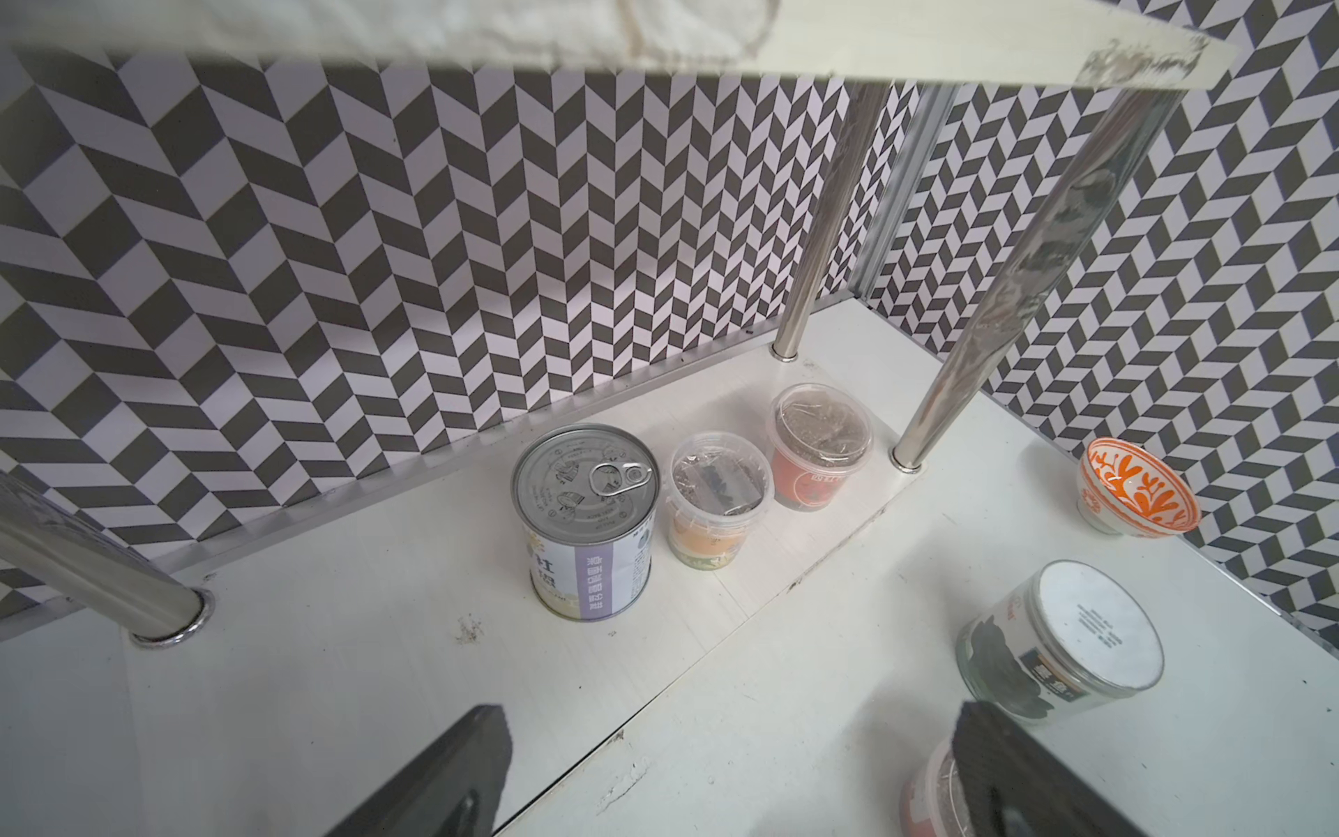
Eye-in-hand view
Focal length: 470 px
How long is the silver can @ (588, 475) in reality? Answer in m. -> 0.106
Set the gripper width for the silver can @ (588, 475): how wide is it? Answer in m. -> 0.062
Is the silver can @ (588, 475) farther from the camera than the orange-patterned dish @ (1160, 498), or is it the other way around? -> orange-patterned dish
